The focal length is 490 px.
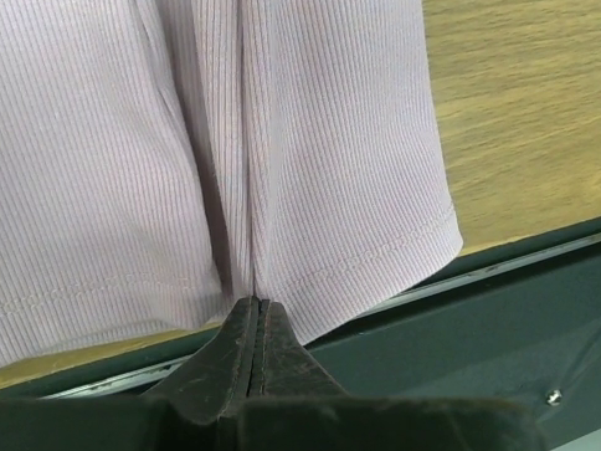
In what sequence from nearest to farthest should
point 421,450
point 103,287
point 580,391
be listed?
1. point 421,450
2. point 103,287
3. point 580,391

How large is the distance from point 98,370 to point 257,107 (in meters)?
0.107

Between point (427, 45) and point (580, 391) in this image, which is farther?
point (580, 391)

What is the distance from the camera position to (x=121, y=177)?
138mm

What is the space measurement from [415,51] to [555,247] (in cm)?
12.4

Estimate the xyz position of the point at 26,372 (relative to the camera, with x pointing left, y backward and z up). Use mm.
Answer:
(92, -156, -49)

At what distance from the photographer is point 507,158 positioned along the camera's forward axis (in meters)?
0.193

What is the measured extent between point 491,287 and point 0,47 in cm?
20.1

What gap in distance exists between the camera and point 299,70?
14.1 centimetres

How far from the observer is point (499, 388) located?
241mm

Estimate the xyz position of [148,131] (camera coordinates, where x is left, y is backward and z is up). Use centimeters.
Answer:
(4.3, -13.7, 2.6)

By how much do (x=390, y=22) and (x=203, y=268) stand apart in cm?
9.2

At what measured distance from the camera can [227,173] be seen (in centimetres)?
13.9

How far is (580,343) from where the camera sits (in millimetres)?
252

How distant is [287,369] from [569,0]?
0.168 meters

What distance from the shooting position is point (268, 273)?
5.93 inches

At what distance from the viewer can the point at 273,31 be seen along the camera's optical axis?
0.133 metres

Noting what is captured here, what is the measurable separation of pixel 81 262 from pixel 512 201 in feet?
0.541

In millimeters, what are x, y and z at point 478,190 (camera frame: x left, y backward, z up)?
(-69, -194, 13)

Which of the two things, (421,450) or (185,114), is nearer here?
(421,450)

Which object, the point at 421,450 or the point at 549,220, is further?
the point at 549,220

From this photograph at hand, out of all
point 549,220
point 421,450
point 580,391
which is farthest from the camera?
point 580,391

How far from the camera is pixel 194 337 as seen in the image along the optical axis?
0.175m
